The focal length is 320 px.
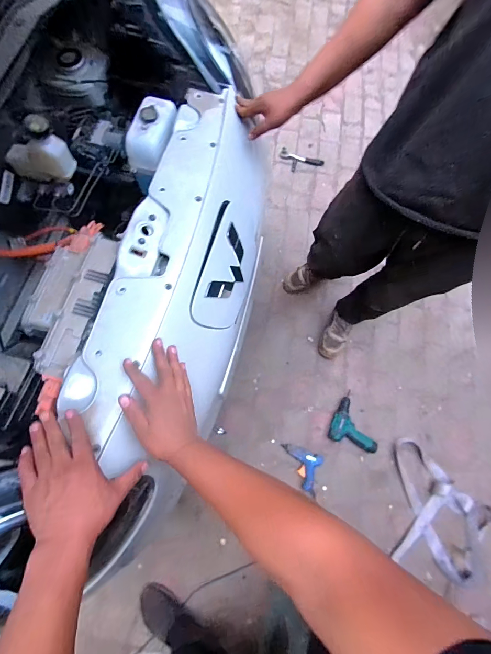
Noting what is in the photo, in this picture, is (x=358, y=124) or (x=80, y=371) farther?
(x=358, y=124)

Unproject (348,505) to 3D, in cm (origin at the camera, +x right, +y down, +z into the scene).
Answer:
(40.0, 69.2, 122.2)

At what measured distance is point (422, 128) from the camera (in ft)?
1.85

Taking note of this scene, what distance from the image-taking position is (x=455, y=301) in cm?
150.9

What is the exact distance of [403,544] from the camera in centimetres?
122.2

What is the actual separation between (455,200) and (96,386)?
70.9 centimetres

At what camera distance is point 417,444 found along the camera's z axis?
4.327ft

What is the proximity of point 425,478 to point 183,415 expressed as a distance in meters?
1.24

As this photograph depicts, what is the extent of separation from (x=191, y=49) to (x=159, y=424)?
0.79 m

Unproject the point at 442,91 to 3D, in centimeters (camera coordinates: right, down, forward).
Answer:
(32.7, -39.1, 52.3)

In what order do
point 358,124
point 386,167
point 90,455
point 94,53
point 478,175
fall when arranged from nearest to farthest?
point 90,455
point 478,175
point 386,167
point 94,53
point 358,124

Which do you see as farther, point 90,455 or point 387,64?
point 387,64

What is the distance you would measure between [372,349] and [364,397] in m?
0.23

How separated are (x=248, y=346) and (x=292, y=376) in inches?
9.18

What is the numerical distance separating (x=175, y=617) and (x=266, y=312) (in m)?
1.15

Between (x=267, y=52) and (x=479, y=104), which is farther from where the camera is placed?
(x=267, y=52)

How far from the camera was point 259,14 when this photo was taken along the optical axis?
6.502 feet

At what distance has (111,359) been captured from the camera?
1.766 feet

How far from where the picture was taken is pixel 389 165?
634 millimetres

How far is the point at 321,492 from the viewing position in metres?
1.22

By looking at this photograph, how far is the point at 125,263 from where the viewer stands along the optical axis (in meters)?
0.59

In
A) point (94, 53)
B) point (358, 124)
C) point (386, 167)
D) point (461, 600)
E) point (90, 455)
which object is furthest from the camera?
point (358, 124)

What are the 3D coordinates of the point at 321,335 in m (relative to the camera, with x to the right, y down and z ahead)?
(0.340, 0.039, 1.418)
